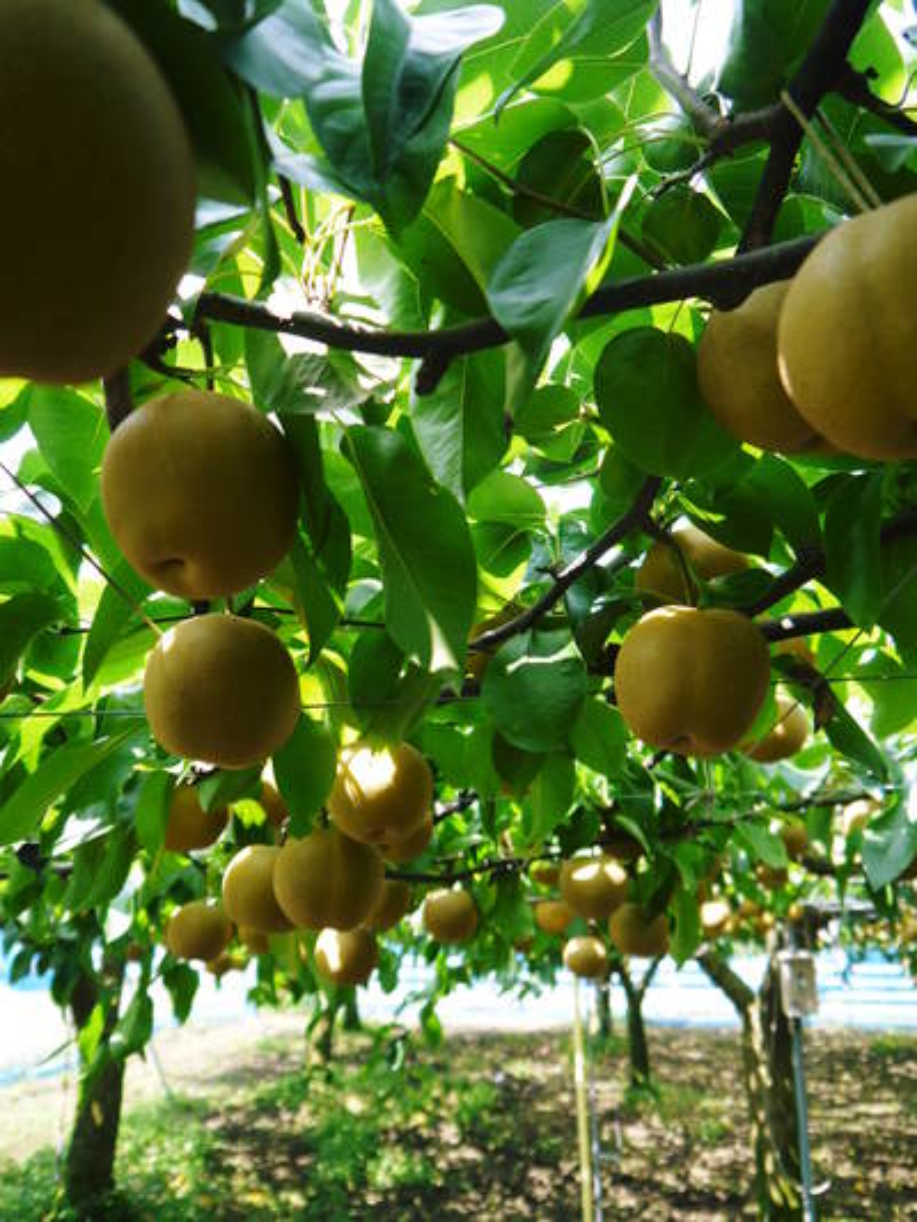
[INFO] object length the green leaf seen at (418, 551) (centimetres): 13.2
[INFO] gripper opening for the ripe yellow pear seen at (200, 494) (centimetres): 9.5
[INFO] the ripe yellow pear seen at (200, 494) vs the green leaf seen at (418, 551) farther: green leaf
